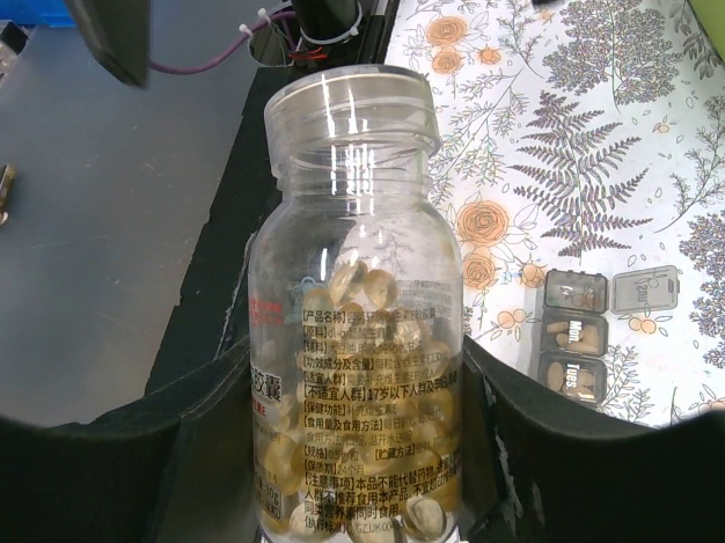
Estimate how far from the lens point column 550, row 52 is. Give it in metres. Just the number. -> 0.404
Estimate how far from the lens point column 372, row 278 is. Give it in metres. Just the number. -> 0.093
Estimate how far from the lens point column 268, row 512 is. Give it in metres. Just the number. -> 0.098
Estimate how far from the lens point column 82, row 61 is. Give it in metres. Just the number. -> 0.566
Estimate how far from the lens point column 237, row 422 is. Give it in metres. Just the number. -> 0.099
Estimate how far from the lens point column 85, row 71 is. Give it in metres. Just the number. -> 0.557
